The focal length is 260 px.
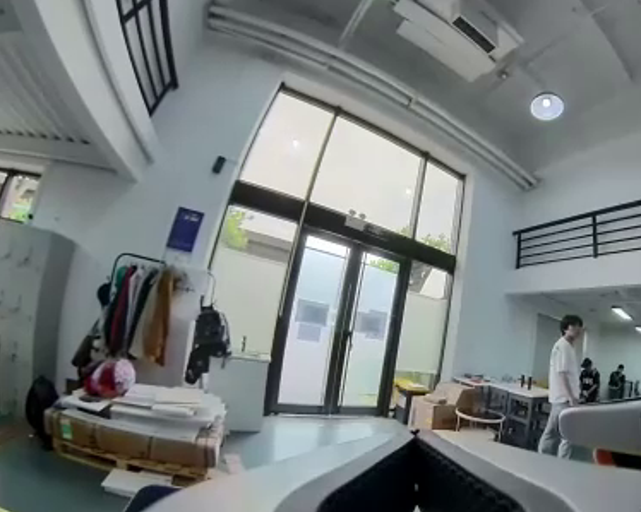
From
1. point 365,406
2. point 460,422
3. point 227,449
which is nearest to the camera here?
point 227,449

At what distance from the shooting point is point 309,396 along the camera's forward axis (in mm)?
3105

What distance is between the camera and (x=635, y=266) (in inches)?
73.63

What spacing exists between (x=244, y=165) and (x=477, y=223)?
3.721 metres

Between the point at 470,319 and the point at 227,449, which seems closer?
the point at 227,449

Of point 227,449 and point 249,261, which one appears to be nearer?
point 227,449

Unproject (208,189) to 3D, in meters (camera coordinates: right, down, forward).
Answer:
(-1.291, -0.770, 3.088)

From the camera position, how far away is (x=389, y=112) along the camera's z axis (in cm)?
392.4

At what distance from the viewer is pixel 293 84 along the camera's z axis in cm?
386.2

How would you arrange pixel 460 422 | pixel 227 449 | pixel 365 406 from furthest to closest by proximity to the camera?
1. pixel 365 406
2. pixel 460 422
3. pixel 227 449

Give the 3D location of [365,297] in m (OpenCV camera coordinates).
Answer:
(0.620, 0.571, 3.595)

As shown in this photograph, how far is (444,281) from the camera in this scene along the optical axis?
3.982 meters

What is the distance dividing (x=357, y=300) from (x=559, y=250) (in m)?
3.527

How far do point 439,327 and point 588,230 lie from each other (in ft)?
10.039

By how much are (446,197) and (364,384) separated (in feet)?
11.544

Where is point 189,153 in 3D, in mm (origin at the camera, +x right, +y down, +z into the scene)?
(-1570, -1213, 3108)

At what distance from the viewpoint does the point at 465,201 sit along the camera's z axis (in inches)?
166.25

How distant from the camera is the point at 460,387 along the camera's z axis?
2.699 m

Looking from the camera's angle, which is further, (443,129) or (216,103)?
(443,129)

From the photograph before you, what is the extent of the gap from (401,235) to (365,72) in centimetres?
250.0

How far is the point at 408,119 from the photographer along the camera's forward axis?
13.103 ft

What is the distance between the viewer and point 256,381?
2.557 m

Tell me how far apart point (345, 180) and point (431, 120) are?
1755mm
